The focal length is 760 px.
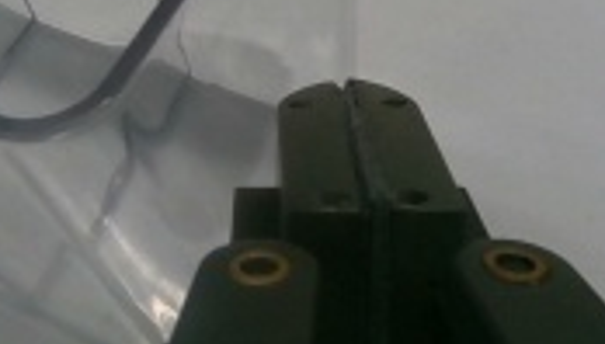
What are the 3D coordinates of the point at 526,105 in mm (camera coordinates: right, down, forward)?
(46, -14, 156)

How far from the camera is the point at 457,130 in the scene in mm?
154

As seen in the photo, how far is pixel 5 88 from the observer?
0.174m

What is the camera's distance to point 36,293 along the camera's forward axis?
0.439 ft

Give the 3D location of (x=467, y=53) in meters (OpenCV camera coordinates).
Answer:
(0.036, -0.026, 0.164)

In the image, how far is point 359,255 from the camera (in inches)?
3.19

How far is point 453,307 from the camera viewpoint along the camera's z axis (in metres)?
0.073

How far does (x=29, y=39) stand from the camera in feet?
0.598

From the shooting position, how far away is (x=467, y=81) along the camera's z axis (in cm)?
16.0

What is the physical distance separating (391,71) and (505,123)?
0.026m

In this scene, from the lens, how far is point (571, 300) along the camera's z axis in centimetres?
6.9

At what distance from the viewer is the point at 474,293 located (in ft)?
0.228

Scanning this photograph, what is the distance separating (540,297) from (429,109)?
0.092 metres

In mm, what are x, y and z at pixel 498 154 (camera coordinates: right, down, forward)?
(39, -4, 151)
